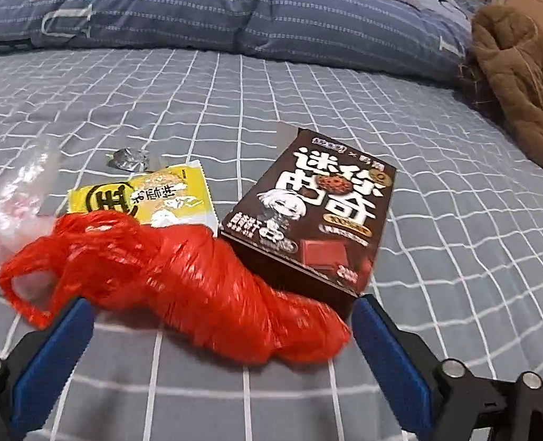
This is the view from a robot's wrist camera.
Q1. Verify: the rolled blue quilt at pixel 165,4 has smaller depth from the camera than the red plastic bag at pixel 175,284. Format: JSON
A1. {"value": false}

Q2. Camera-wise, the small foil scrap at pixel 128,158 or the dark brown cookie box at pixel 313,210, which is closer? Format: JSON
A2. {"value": "dark brown cookie box"}

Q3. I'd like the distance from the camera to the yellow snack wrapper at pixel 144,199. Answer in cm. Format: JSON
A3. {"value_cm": 23.0}

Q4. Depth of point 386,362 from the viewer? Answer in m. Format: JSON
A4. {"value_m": 0.089}

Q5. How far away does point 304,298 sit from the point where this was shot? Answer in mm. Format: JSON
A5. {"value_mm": 160}

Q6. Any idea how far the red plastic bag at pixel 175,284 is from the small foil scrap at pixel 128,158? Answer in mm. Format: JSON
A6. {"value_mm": 200}

